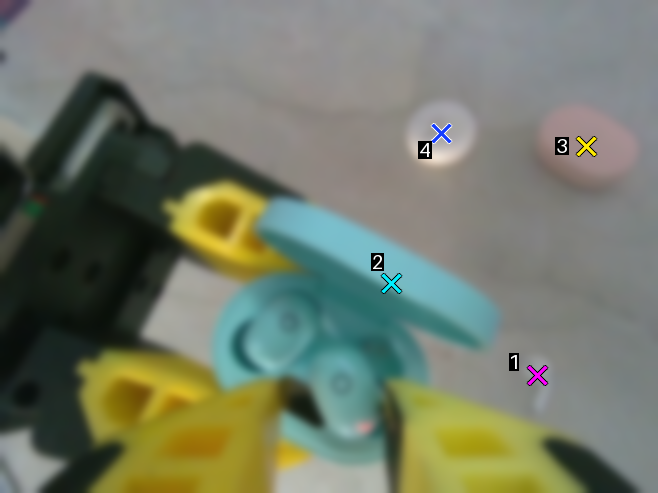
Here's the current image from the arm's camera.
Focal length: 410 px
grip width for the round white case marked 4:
1.9 in
